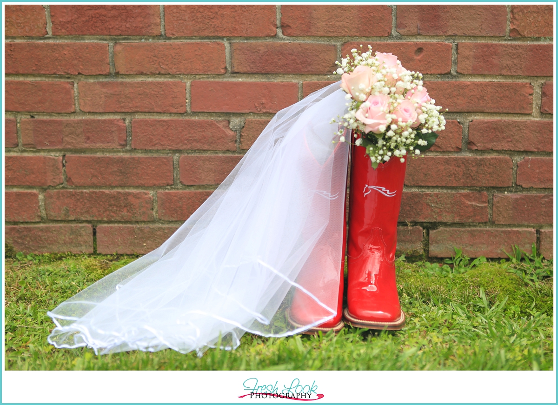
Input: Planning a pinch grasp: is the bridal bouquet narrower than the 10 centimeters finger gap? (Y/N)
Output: N
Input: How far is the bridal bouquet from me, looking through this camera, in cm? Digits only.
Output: 77.2
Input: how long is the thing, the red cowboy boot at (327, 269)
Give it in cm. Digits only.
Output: 29.3
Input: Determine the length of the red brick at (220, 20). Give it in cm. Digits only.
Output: 20.7
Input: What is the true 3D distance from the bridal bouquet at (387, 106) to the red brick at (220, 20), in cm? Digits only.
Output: 40.0
